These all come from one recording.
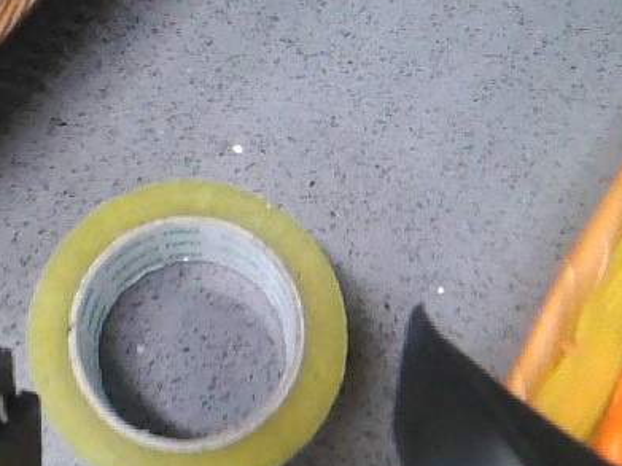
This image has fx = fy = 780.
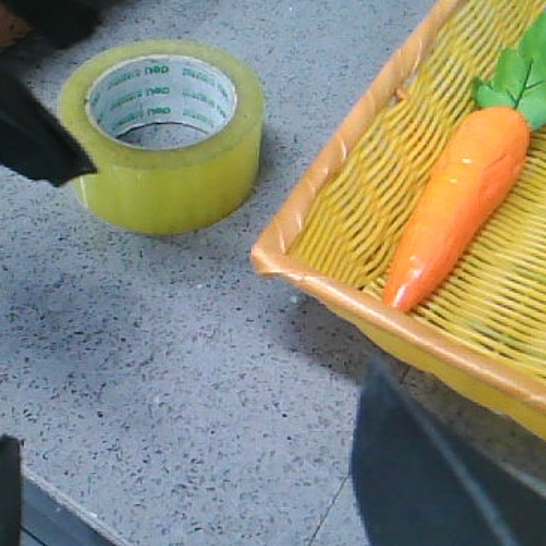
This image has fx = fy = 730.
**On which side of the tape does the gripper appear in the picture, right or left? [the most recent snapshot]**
Right.

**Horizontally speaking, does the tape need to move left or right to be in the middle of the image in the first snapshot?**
Right.

